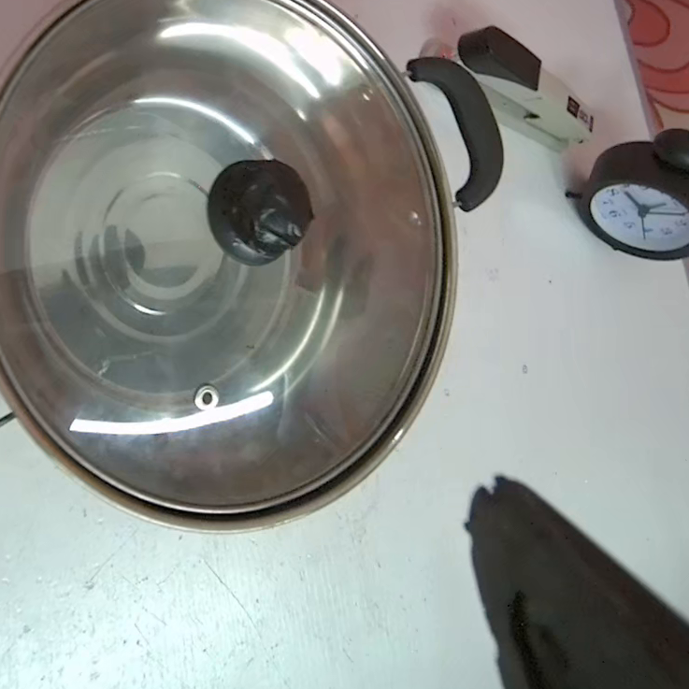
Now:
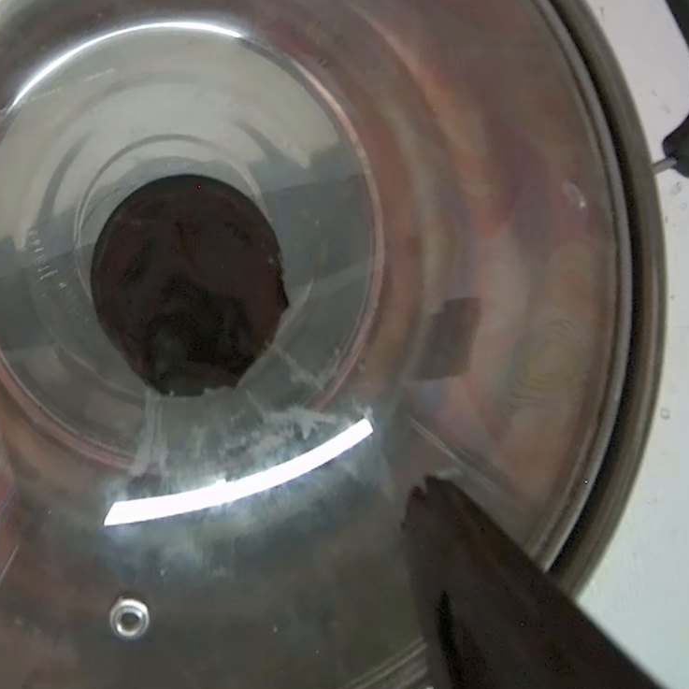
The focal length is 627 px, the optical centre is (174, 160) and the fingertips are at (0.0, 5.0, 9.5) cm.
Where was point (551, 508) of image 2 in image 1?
[398, 382]
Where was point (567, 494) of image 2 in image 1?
[406, 373]
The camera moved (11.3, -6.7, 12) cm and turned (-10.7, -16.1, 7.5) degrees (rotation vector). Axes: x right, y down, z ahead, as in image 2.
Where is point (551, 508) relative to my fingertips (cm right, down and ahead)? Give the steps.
Same point in image 1: (398, 382)
Lens distortion: small
Without the rotation = (398, 382) rotated by (10.7, 16.1, -7.5) degrees = (632, 235)
Parallax in y = 235 - 508 = -273 px
Pixels from centre = 235 - 160 = 75 px
Depth = (focal length * move down - pixels from centre * move ahead) / parallax = (627 * (-6.7) - 75 * 12) / (-273) = (-4200.9 - 900) / (-273) = -5100.9 / (-273) = 18.7 cm
Right of the camera ~ 11.2 cm
Down from the camera ~ 9.7 cm
Offset = (right, down, depth) - fingertips = (11.2, 9.7, 18.7) - (0.0, 5.0, 9.5) = (11.2, 4.7, 9.2) cm
If I closed now, would that point be between the fingertips? no
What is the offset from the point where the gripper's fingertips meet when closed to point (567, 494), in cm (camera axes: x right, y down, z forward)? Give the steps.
Same point in image 1: (406, 373)
Lens distortion: small
Without the rotation = (406, 373) rotated by (10.7, 16.1, -7.5) degrees = (643, 225)
Parallax in y = 225 - 494 = -269 px
Pixels from centre = 225 - 160 = 65 px
Depth = (focal length * move down - pixels from centre * move ahead) / parallax = (627 * (-6.7) - 65 * 12) / (-269) = (-4200.9 - 780) / (-269) = -4980.9 / (-269) = 18.5 cm
Right of the camera ~ 11.6 cm
Down from the camera ~ 9.2 cm
Offset = (right, down, depth) - fingertips = (11.6, 9.2, 18.5) - (0.0, 5.0, 9.5) = (11.6, 4.2, 9.0) cm
If I closed now, would that point be between the fingertips? no
